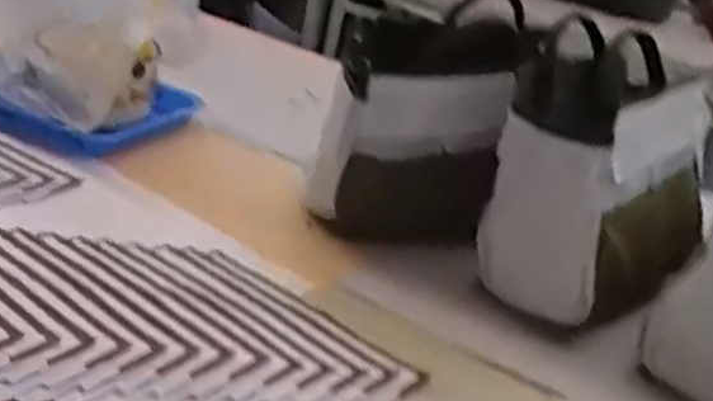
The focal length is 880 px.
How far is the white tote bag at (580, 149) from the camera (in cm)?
79.4
